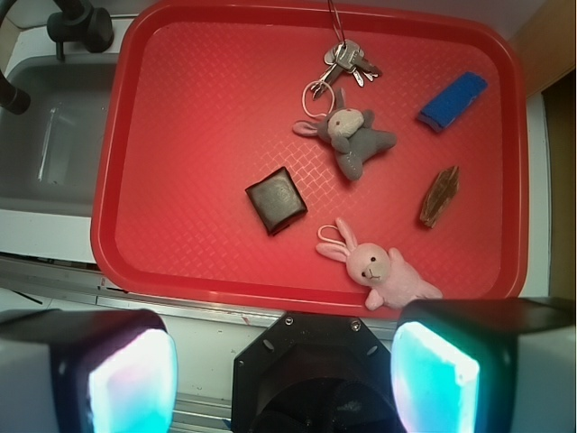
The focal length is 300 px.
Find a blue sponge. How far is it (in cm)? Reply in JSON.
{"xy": [453, 101], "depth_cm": 27.7}
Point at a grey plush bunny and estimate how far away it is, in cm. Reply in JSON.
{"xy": [354, 135], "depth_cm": 26.1}
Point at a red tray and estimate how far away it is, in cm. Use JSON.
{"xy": [179, 135], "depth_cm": 30.0}
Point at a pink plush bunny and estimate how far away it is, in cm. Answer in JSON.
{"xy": [380, 268], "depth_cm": 25.1}
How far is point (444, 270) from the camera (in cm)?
27.7
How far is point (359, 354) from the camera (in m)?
0.255
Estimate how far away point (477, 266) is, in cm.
27.6
